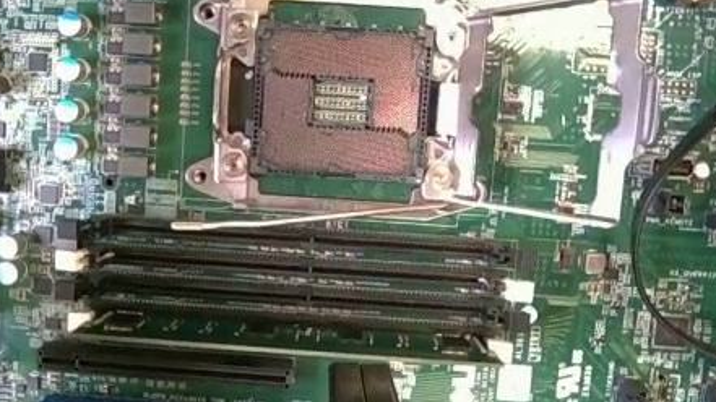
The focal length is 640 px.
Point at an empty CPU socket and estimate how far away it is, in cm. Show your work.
Pixel: (336, 99)
Edges: (256, 96), (426, 105)
Size in pixels = sqrt((426 - 256)^2 + (105 - 96)^2) = 170 px
Physical size: about 5.7 cm
Distance = focal length * physical size / size in pixels = 640 * 5.7 / 170 = 21.5 cm
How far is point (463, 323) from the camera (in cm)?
21.9
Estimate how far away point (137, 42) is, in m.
0.212
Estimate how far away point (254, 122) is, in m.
0.218
